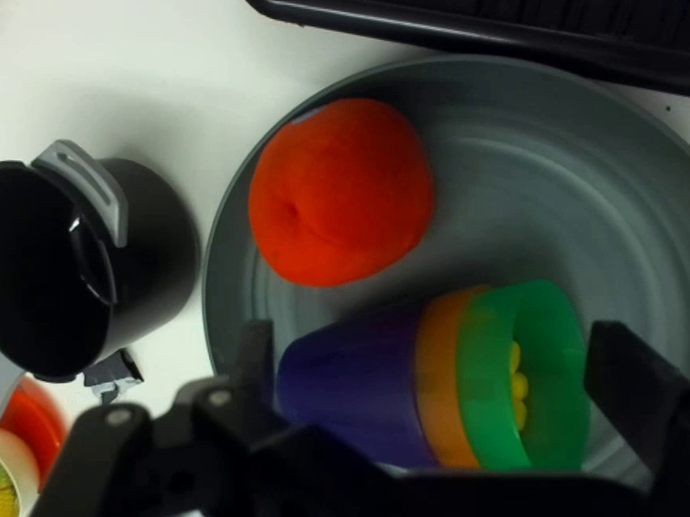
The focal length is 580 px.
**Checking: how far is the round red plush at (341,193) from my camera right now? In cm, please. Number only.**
21.6

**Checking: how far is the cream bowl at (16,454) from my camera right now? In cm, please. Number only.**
41.9

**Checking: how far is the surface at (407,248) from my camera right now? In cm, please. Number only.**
25.1

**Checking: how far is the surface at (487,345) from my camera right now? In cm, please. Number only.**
21.1

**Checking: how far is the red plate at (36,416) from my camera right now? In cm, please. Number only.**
43.3

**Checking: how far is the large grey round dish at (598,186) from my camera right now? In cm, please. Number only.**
24.1

